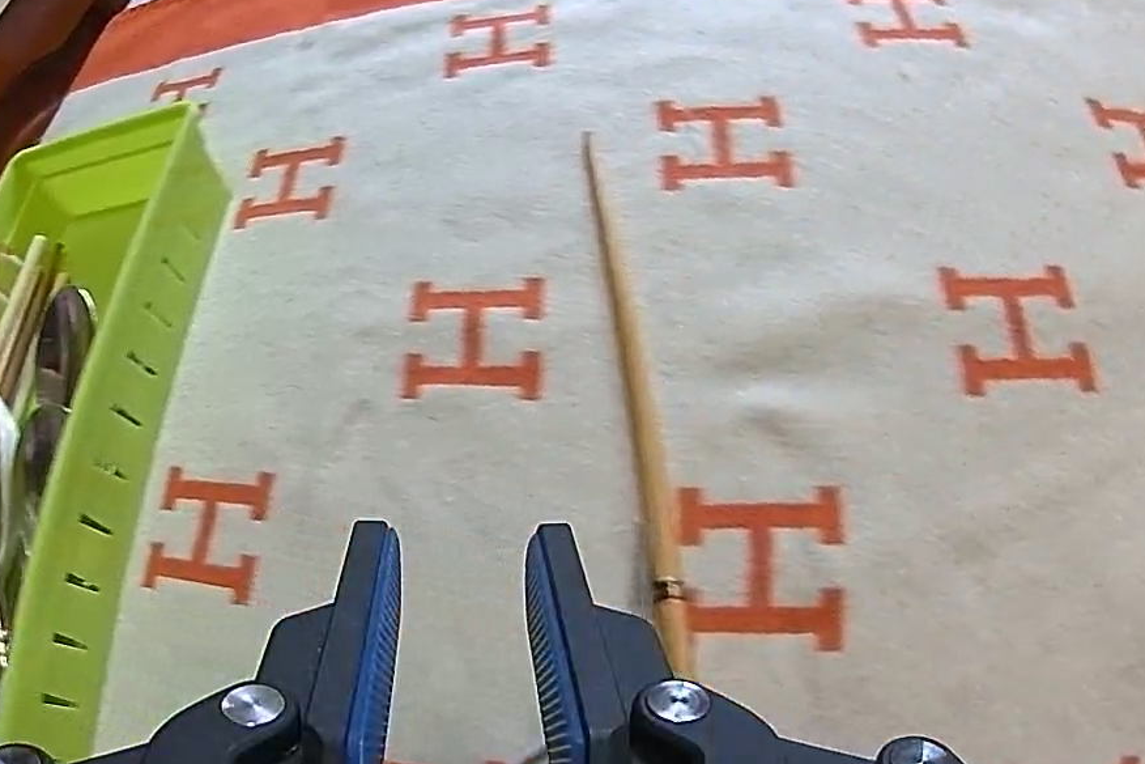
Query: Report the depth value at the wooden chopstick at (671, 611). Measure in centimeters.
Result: The picture puts the wooden chopstick at (671, 611) at a depth of 19.5 cm.
